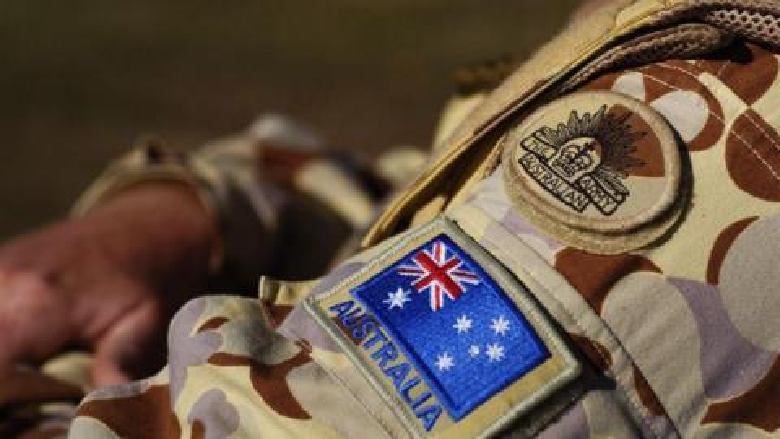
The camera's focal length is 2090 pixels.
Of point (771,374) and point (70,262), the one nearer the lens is point (771,374).
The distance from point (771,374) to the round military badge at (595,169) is 10.5 centimeters.
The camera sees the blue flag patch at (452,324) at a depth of 80.4 centimeters.
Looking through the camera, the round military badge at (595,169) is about 82.1 centimeters away.
